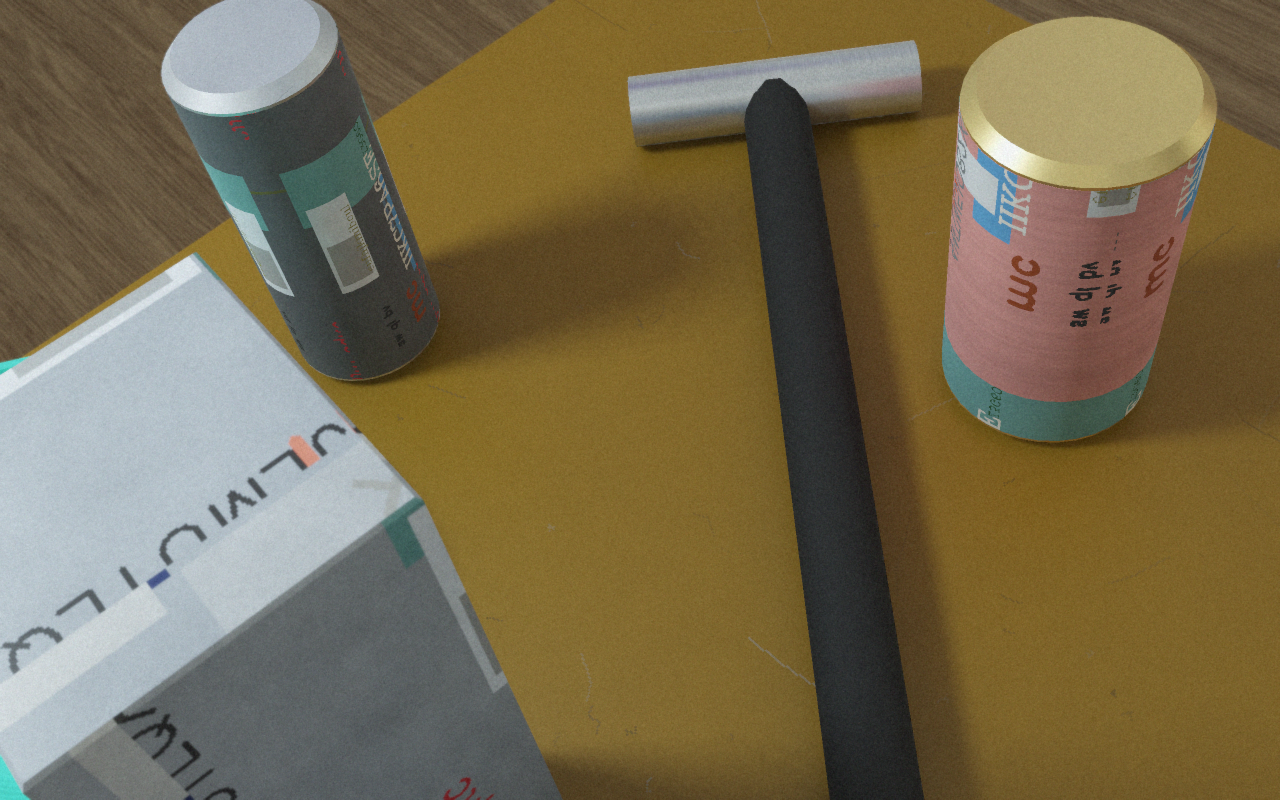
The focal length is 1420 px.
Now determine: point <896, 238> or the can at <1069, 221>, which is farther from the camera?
Point <896, 238>.
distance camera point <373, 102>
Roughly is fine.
Approximately 2052 millimetres.
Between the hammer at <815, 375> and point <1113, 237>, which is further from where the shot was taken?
The hammer at <815, 375>.
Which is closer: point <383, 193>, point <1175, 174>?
Point <1175, 174>.
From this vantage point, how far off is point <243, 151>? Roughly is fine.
Approximately 414 millimetres.
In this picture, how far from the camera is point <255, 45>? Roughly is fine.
Approximately 413 millimetres.
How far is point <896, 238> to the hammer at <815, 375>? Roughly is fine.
Approximately 90 millimetres.
